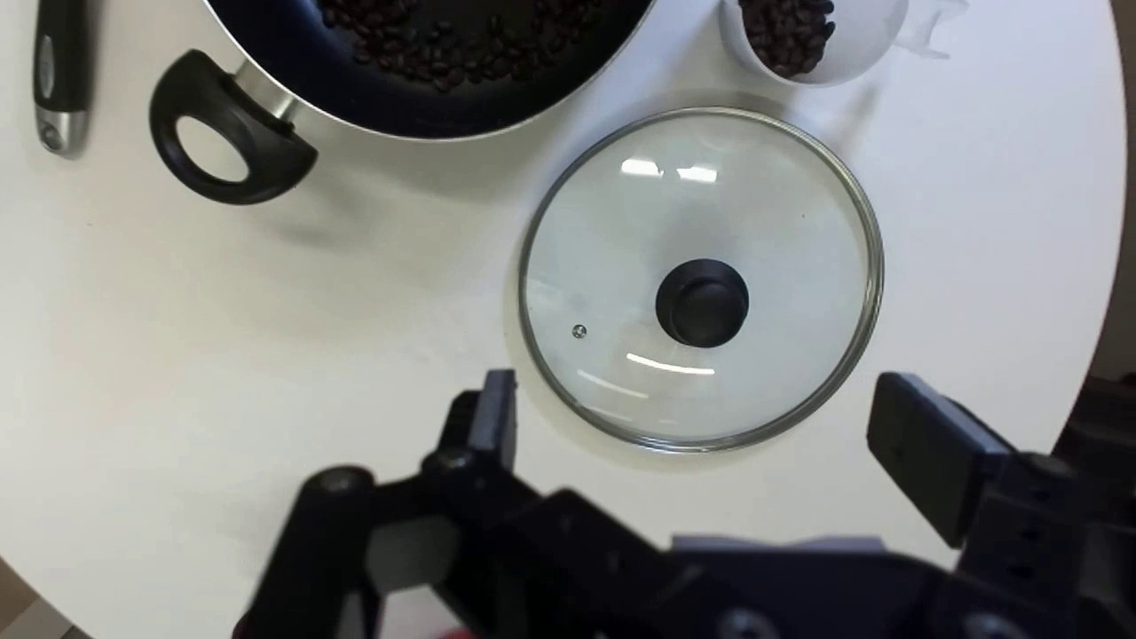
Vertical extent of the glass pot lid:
4.9 cm
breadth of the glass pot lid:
25.3 cm
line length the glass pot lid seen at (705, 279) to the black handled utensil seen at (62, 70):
43.3 cm
